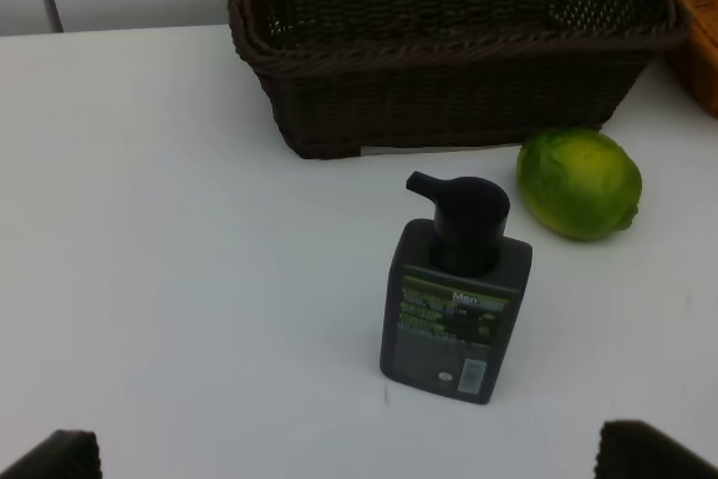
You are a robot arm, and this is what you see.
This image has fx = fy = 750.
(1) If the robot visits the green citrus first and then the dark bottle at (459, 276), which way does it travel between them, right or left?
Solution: Left.
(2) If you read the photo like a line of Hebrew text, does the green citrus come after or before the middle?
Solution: Before.
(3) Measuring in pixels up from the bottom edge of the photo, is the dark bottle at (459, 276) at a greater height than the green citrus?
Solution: No.
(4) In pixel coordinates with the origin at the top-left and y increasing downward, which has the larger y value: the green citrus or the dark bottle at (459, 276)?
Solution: The dark bottle.
